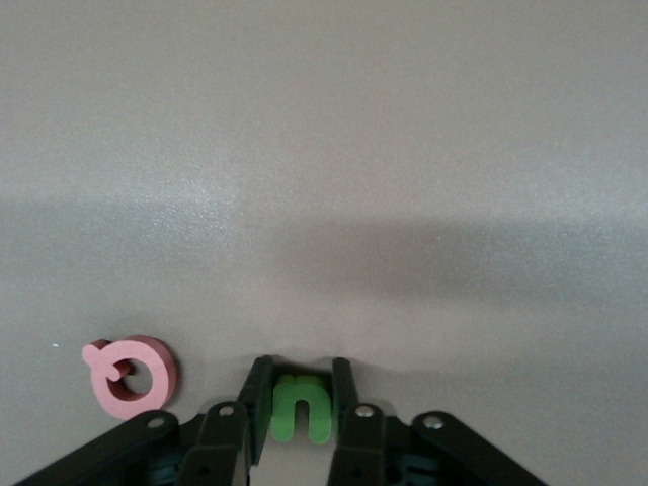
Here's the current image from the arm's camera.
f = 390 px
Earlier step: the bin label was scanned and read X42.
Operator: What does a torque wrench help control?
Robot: How tightly a fastener is turned
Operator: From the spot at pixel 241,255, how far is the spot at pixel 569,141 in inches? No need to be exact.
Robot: 5 inches
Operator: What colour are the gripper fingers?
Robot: Black
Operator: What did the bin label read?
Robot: The bin label read X42.
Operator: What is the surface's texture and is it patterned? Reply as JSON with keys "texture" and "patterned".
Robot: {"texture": "fine-grained, slightly speckled", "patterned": false}
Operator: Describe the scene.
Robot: A black two-fingered gripper reaches in from the bottom of the view over a plain greyish surface. A green, arch-shaped piece sits between its fingers, and a pink, ring-like piece with a small tail lies to the left. The rest of the surface is mostly empty, with soft shadows and light reflections.
